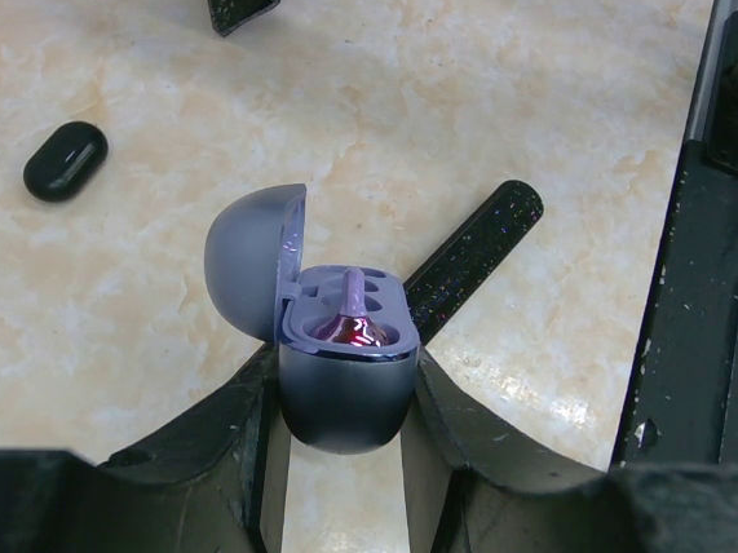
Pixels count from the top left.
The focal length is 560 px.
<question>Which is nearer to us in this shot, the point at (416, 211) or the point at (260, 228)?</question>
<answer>the point at (260, 228)</answer>
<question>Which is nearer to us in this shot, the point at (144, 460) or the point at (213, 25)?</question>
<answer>the point at (144, 460)</answer>
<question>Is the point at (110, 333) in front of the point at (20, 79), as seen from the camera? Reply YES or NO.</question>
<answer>YES</answer>
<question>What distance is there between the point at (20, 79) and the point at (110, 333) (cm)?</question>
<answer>approximately 23 cm</answer>
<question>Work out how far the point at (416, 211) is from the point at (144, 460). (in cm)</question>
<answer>approximately 38 cm</answer>
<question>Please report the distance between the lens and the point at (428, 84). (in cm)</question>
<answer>approximately 48 cm</answer>
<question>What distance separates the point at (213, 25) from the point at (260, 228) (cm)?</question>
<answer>approximately 41 cm</answer>
